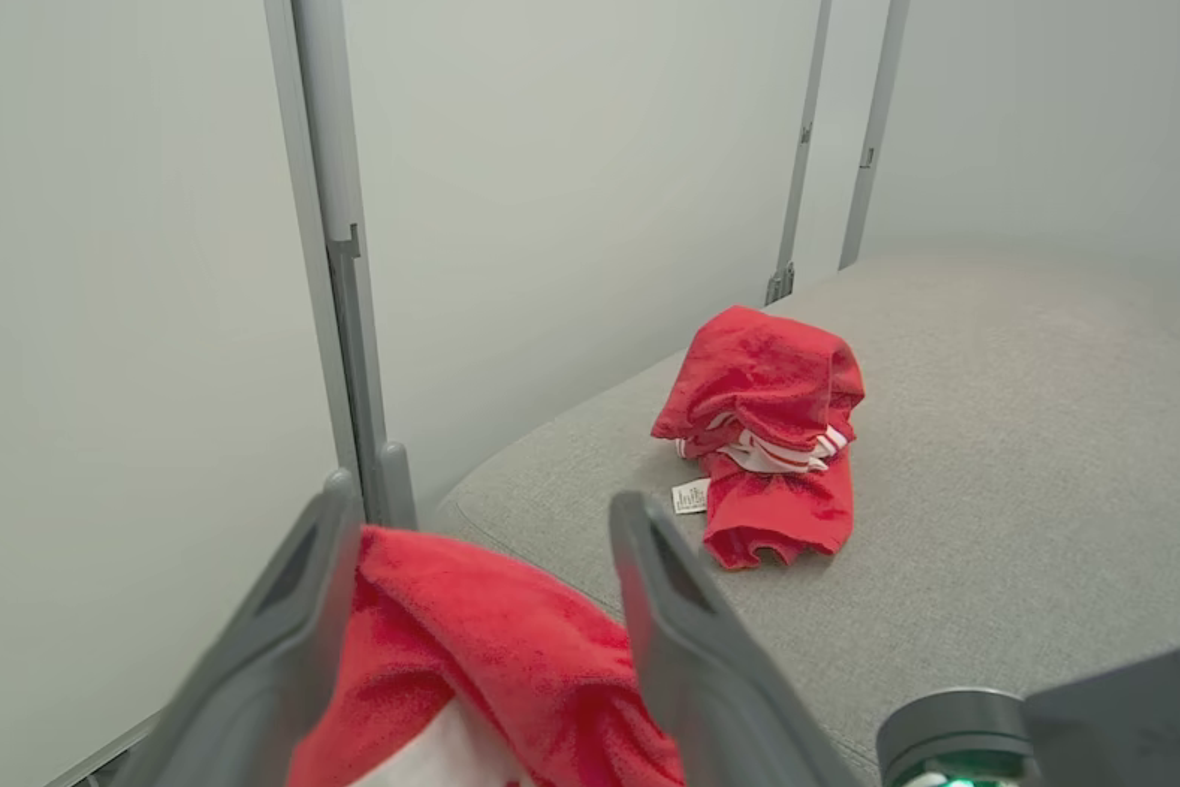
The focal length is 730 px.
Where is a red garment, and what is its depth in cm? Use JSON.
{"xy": [769, 389], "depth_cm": 47.9}
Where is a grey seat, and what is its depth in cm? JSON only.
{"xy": [1082, 427], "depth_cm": 58.9}
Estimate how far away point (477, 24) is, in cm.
75.3
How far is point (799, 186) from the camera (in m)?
1.454
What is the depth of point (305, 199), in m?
0.680
